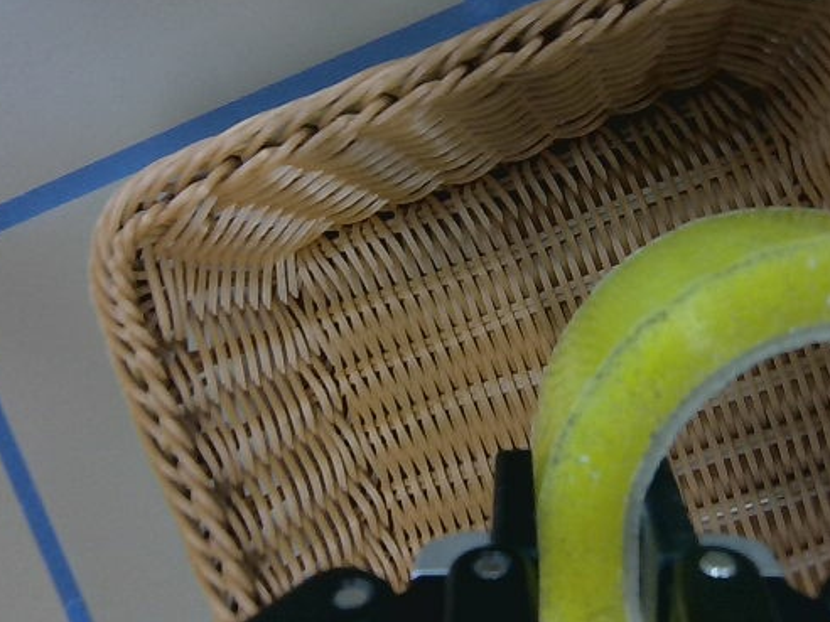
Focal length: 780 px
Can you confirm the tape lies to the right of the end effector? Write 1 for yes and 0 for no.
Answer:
1
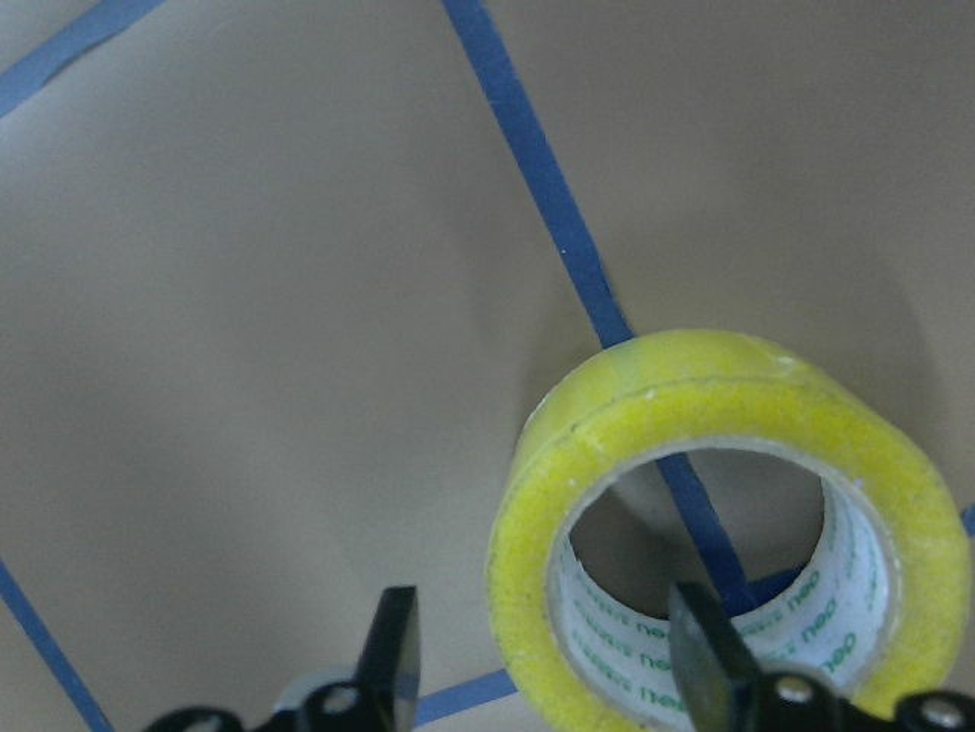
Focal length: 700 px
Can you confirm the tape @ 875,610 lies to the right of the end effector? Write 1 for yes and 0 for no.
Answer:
1
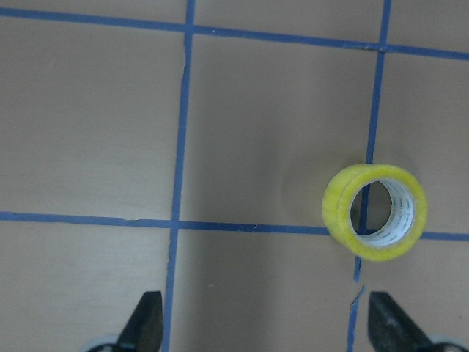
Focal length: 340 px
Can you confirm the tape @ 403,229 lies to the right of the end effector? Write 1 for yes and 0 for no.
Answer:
1
